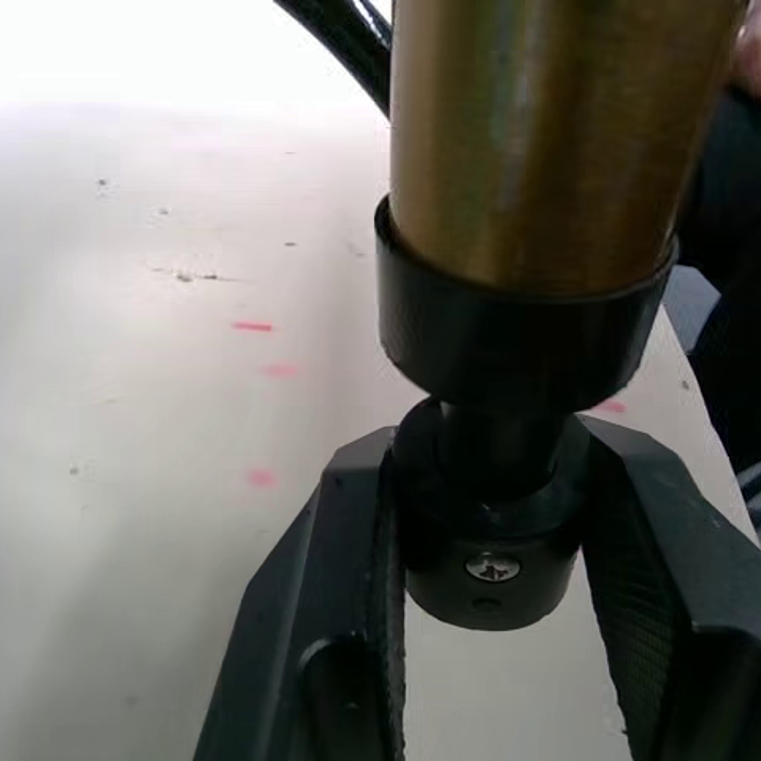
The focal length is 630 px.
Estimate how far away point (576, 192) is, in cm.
5.3
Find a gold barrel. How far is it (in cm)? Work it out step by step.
Position in the image: (557, 210)
Endpoints: (392, 148), (695, 148)
Span in pixels = 695 - 392 = 303 px
True span ≈ 2.7 cm
Distance from the camera = focal length × true span / span in pixels = 630 × 2.7 / 303 = 5.6 cm
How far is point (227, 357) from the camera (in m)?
0.165
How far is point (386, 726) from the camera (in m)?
0.062
